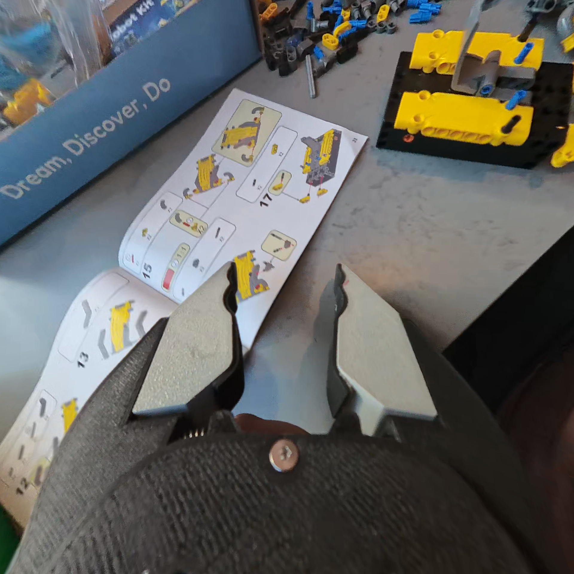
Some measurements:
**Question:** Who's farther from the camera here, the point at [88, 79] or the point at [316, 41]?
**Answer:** point at [316, 41]

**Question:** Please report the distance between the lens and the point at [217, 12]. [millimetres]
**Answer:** 169

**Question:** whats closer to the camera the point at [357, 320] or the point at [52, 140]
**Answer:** point at [357, 320]

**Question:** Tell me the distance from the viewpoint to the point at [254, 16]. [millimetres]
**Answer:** 185

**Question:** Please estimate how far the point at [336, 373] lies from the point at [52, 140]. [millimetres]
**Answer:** 245

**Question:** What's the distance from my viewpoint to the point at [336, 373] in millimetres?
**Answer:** 71

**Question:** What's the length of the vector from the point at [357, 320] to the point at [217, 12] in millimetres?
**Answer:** 233

